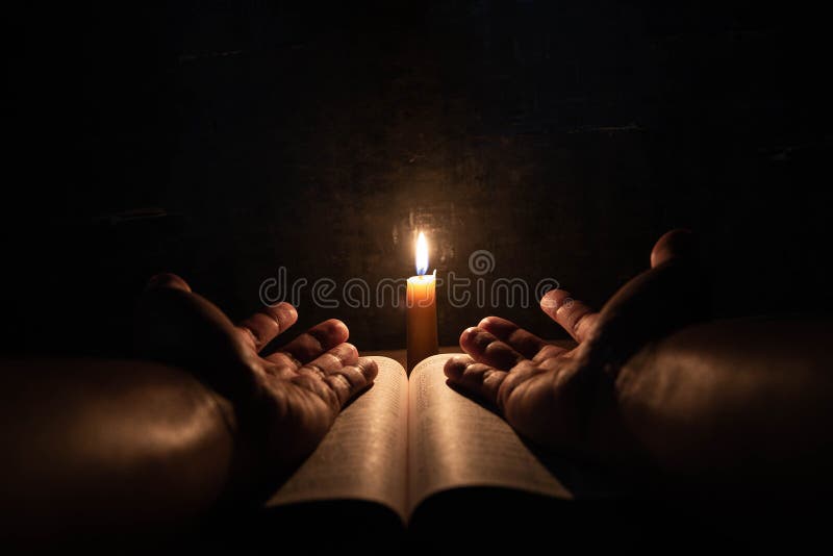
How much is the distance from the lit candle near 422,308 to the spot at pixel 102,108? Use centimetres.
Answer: Approximately 47.5 cm.
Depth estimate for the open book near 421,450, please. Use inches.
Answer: I'd estimate 23.2 in.
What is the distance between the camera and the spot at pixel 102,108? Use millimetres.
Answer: Close to 870 mm.
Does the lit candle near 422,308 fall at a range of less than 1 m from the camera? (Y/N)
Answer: Y
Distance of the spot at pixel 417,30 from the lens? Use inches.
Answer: Roughly 33.7 in from the viewpoint.
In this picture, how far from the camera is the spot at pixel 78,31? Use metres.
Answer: Around 0.853 m.
